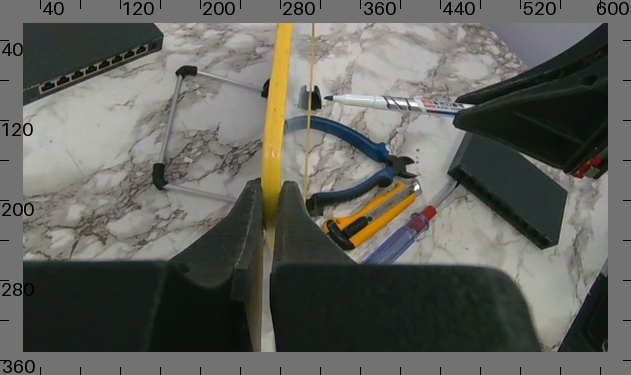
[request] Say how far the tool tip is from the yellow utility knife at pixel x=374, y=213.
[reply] 315 mm away.
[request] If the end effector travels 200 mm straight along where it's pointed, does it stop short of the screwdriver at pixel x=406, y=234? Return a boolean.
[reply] False
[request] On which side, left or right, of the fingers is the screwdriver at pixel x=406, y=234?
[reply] It's right for the screwdriver at pixel x=406, y=234.
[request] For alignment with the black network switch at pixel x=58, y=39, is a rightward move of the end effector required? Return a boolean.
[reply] False
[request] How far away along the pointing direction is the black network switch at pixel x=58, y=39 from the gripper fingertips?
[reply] About 256 mm.
